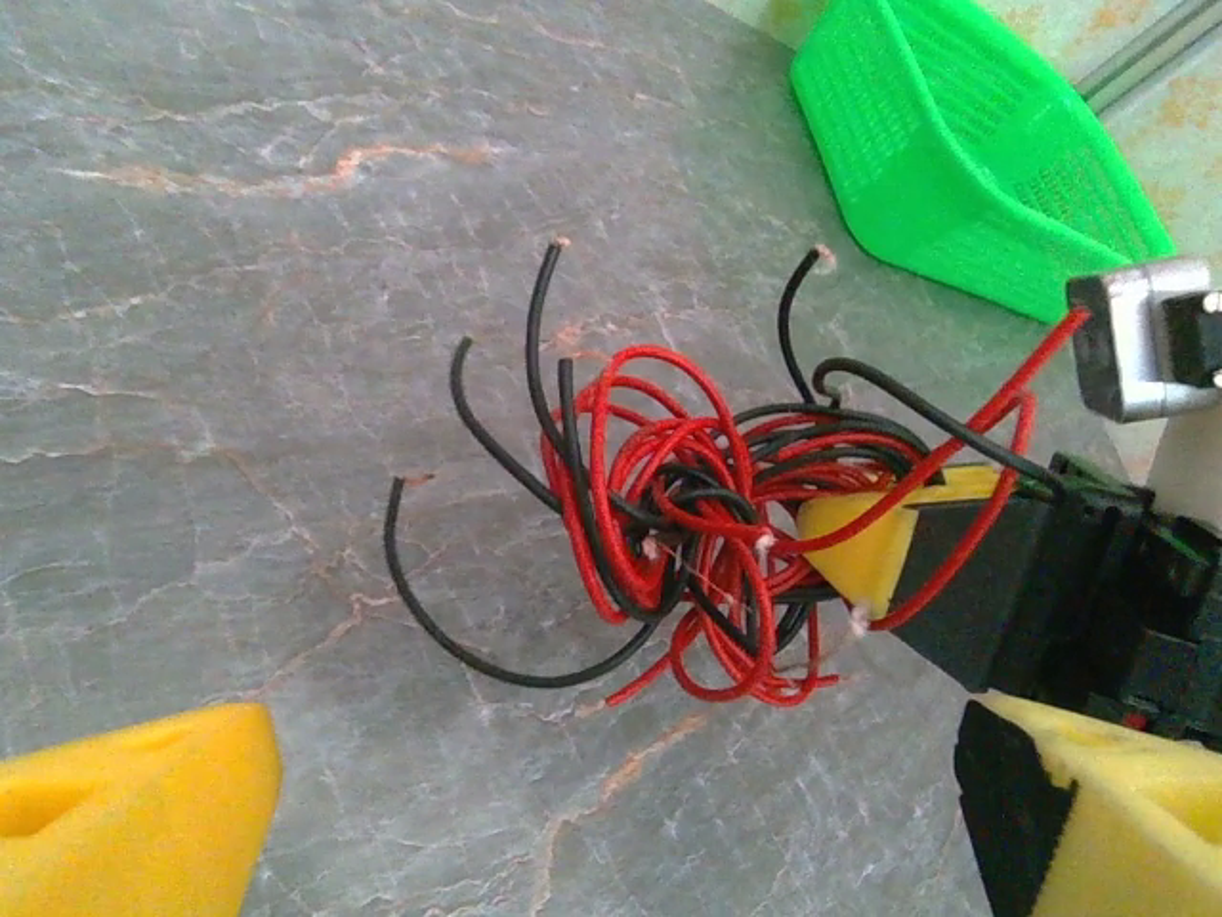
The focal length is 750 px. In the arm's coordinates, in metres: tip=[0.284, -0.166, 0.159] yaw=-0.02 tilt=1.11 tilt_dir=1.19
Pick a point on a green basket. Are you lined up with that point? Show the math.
Green basket: at (978, 176)
Where the gripper would land if it went straight down: (299, 830)
Gap right in the image ≈ 0.284 m
Gap up in the image ≈ 0.343 m
Image right, in the arm's axes = (cos(yaw), sin(yaw)) = (cos(-0.02), sin(-0.02)) = (1.000, -0.020)
Image up, in the arm's axes = (-sin(yaw), cos(yaw)) = (0.020, 1.000)
Move = gap right × image right + gap up × image up = 0.284 × (1.000, -0.020) + 0.343 × (0.020, 1.000) = (0.291, 0.337) m
Goal = tip + move = (0.284, -0.166) + (0.291, 0.337) = (0.575, 0.171) m
Length of the move = √(0.291² + 0.337²) = 0.445 m
Lined up (within 0.02 m)? 0.445 ≥ 0.02, so no
